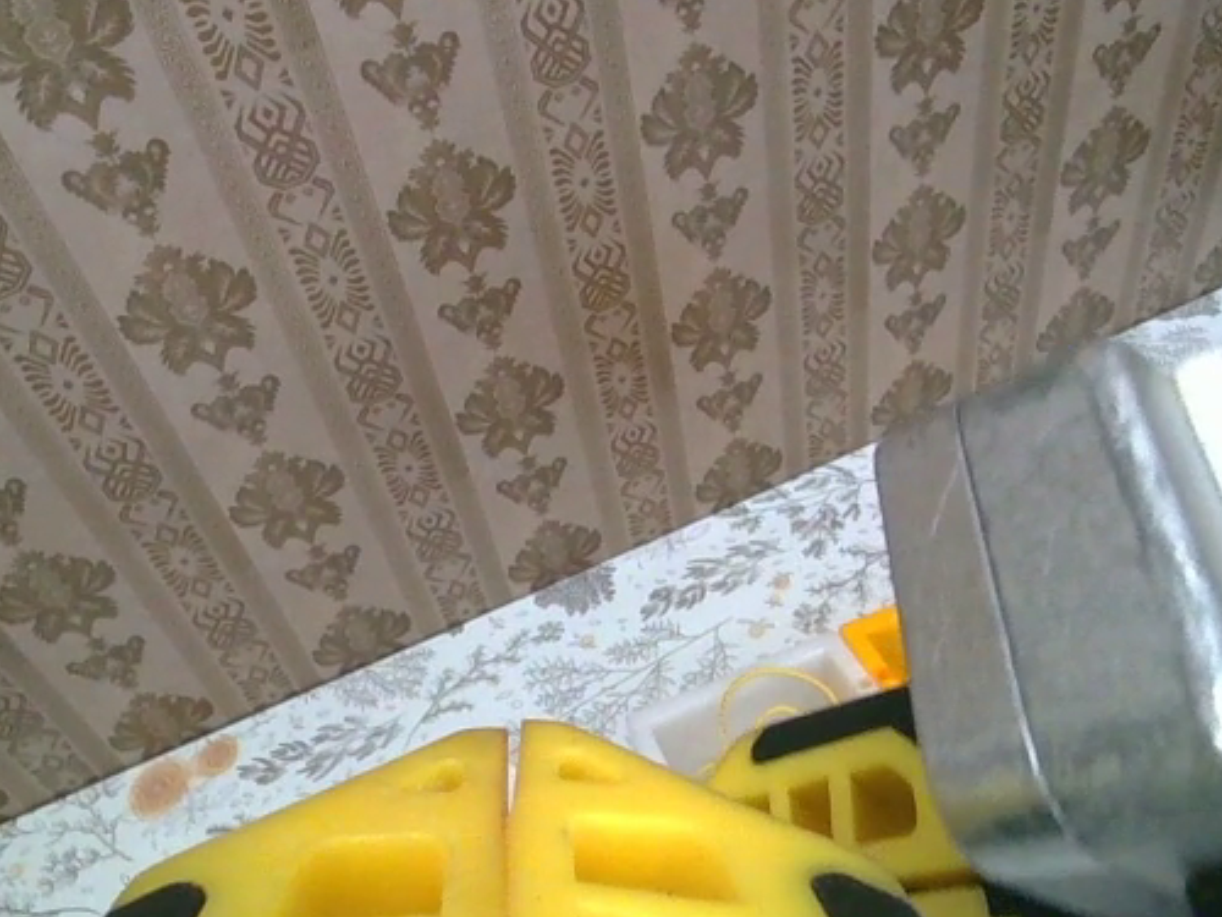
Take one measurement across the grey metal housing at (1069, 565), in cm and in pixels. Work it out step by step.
Physical span ~ 4.4 cm
Opposite edges: (1069, 360), (1069, 910)
Apparent span = 910 - 360 = 550 px
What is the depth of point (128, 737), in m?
0.62
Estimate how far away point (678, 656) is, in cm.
59.9
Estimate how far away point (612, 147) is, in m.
0.50
